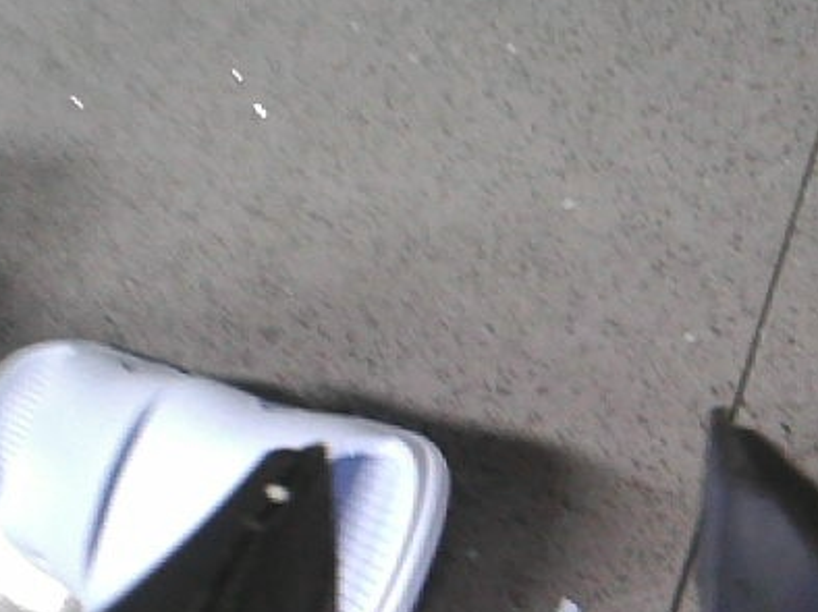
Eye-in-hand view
<question>The slipper: how far in front of the fingers, along the direction the hand points, in centimeters? Digits only.</question>
<answer>23.8</answer>
<question>Is the gripper currently to the right of the slipper, so that it must move left? Yes or no?</question>
<answer>Yes</answer>
